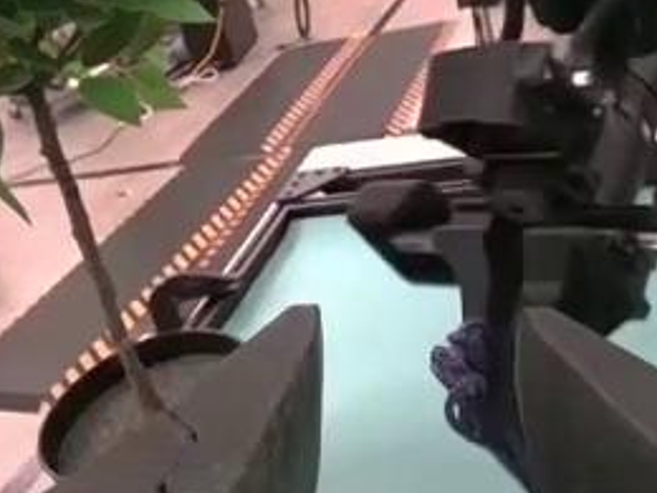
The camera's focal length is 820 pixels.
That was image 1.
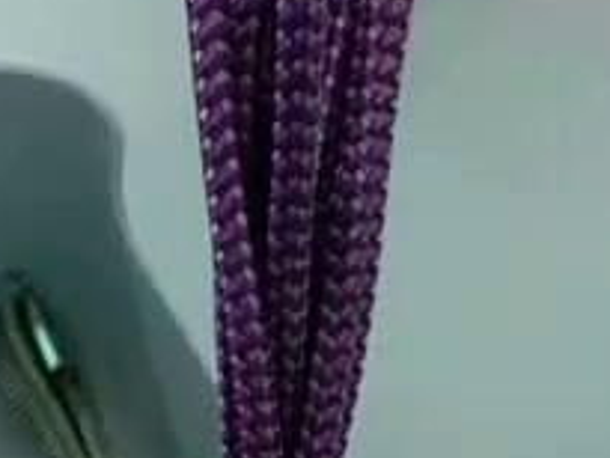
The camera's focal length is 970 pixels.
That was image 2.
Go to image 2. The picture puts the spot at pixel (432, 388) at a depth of 0.32 m.
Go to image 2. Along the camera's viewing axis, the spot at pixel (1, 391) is 0.27 m out.
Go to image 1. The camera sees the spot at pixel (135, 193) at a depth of 3.30 m.
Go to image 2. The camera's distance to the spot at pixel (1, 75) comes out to 0.22 m.
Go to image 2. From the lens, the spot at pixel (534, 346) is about 0.33 m away.
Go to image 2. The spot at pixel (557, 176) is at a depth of 0.36 m.
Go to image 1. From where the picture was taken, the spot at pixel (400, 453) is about 0.51 m away.
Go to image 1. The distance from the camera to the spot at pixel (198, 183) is 3.22 m.
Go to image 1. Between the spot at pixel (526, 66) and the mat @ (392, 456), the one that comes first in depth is the spot at pixel (526, 66).
